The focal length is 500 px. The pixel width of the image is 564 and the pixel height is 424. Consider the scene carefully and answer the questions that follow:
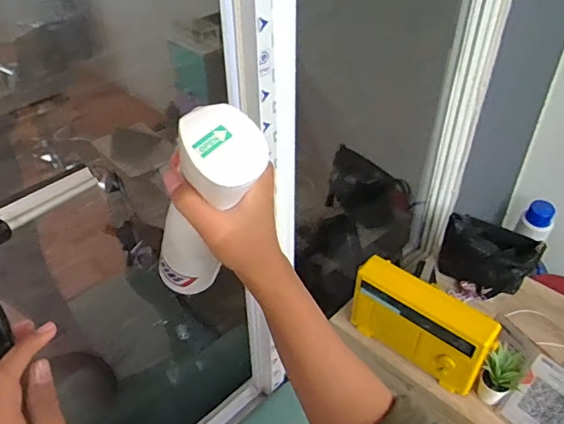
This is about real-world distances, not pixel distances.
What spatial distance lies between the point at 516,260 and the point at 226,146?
1.274 m

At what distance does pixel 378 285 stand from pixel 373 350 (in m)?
0.174

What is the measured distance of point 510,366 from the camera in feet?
3.015

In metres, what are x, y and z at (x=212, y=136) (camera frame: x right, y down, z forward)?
(-0.041, -0.045, 0.297)

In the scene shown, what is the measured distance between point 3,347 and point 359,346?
0.890 metres

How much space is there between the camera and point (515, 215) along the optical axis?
2123mm

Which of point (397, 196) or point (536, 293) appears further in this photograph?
point (397, 196)

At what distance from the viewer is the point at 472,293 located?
1411 millimetres

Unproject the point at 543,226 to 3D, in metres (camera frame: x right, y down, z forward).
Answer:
(1.065, 0.061, 2.021)

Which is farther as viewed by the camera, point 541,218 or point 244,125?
point 541,218

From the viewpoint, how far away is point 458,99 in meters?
1.355

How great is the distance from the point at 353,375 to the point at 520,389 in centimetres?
67.5

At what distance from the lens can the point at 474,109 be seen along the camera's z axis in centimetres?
138.5

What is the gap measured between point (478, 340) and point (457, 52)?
2.474 feet

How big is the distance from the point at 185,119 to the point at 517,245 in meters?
1.277

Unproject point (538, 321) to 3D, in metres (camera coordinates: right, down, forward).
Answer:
(0.694, 0.296, 1.344)

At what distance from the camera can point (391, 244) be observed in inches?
74.29

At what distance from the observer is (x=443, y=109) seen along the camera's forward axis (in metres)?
1.393

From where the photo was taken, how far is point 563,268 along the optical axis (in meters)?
2.126

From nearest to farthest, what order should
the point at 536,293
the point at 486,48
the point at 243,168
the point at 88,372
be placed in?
the point at 243,168 < the point at 486,48 < the point at 536,293 < the point at 88,372

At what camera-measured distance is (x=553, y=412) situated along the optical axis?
0.888m

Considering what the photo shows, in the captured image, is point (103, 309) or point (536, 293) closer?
point (536, 293)

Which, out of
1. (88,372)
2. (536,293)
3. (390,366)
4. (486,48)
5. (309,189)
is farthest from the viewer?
(309,189)
